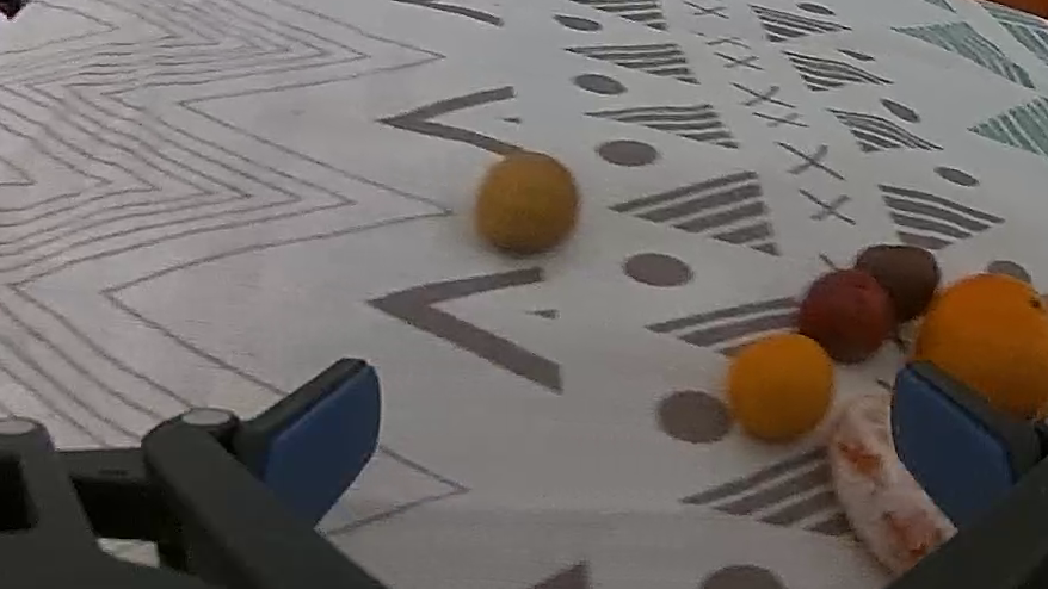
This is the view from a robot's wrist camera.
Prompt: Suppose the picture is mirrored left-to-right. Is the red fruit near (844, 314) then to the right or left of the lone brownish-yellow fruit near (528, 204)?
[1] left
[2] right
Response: 1

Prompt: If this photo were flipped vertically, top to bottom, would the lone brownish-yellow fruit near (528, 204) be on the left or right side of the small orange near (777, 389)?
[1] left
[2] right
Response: 1

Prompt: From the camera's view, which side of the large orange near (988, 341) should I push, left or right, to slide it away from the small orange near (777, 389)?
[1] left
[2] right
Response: 1

